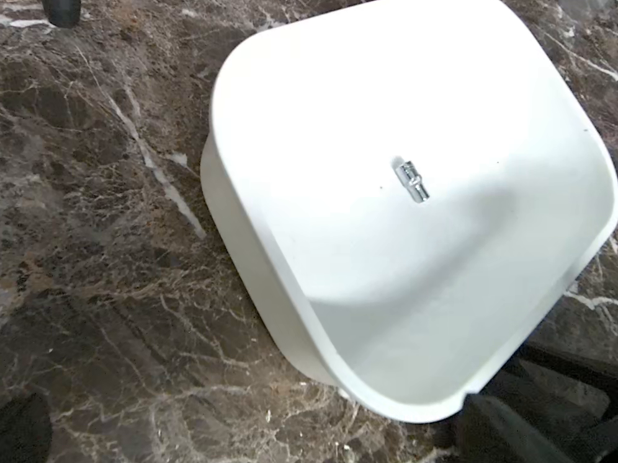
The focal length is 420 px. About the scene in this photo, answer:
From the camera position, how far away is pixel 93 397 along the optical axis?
0.560ft

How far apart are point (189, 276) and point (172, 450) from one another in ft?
0.23

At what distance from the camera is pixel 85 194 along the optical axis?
0.612ft

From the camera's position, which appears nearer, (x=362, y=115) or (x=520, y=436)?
(x=520, y=436)

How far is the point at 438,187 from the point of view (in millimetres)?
295

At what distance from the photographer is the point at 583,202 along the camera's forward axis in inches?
10.53

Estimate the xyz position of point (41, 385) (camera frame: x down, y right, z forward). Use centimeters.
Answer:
(5.7, -10.7, 16.3)

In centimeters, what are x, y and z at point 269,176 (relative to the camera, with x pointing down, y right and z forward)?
(-3.0, -2.3, 23.3)

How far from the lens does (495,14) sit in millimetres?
278

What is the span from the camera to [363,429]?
22.7 centimetres

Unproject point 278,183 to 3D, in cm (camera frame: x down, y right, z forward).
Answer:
(-2.7, -1.8, 23.5)

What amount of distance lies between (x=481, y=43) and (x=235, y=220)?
0.22m

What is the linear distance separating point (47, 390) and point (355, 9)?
21.5 centimetres

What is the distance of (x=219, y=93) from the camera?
15.6 centimetres

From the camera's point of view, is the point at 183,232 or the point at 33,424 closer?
the point at 33,424

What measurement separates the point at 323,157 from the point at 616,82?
40.4cm

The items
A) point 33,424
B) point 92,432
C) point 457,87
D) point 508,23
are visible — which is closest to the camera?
point 33,424

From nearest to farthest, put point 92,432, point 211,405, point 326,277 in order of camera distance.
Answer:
point 92,432, point 211,405, point 326,277

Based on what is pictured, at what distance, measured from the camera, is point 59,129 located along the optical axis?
187mm

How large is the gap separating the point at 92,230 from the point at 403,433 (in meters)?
0.18

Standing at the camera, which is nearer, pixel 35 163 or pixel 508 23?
pixel 35 163

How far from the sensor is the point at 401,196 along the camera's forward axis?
10.89 inches

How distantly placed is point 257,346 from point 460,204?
171mm
